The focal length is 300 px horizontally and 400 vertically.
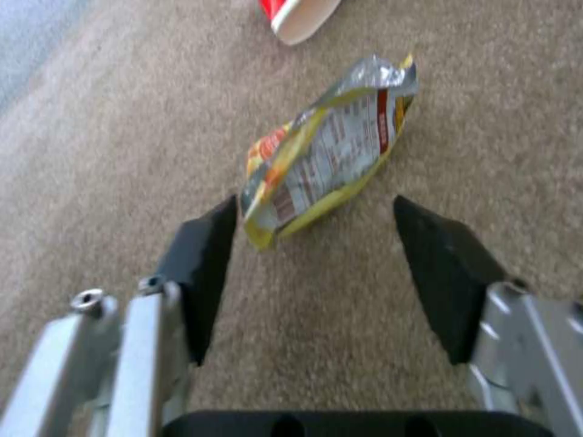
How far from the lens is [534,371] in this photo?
2.51 inches

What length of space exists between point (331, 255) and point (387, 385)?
0.050 meters

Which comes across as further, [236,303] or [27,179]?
[27,179]

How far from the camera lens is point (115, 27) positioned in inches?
17.47

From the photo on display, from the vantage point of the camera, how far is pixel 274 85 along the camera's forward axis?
0.217 meters

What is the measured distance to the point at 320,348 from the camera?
0.128 metres

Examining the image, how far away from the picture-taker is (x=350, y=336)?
0.125 m

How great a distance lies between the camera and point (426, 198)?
0.136 m

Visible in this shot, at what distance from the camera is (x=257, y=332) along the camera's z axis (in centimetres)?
14.2

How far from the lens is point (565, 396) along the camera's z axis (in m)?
0.056

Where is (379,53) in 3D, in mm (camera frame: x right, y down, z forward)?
(57, -80, 187)

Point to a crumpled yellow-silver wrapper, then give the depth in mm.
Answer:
(328,151), 127 mm

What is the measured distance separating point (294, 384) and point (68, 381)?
0.085 meters

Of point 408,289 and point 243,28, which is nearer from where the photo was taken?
point 408,289

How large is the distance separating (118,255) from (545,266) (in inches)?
9.54

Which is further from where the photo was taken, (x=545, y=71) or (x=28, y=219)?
(x=28, y=219)

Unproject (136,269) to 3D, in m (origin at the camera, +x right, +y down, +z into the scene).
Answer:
(-0.104, 0.025, 0.197)

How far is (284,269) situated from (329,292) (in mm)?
26
